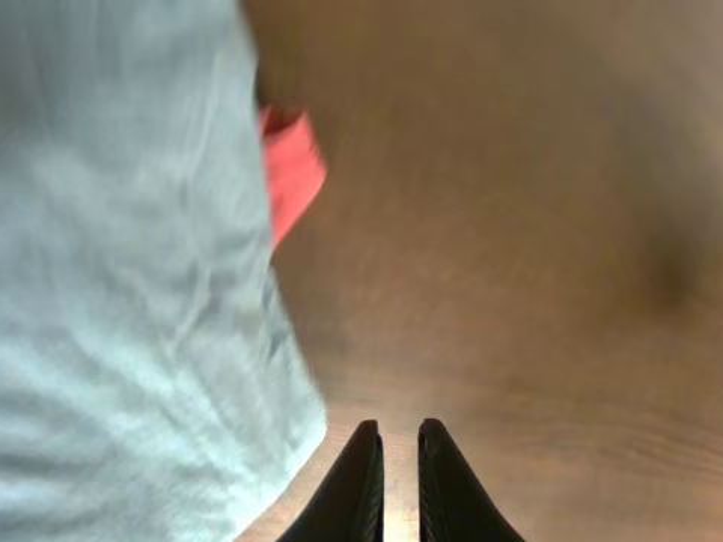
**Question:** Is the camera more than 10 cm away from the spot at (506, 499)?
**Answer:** yep

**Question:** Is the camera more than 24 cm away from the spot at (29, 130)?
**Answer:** nope

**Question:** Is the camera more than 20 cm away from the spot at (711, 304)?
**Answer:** yep

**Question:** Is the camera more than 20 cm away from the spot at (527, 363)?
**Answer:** yep

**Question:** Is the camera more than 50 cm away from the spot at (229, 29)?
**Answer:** nope

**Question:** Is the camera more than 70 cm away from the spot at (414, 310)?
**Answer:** nope

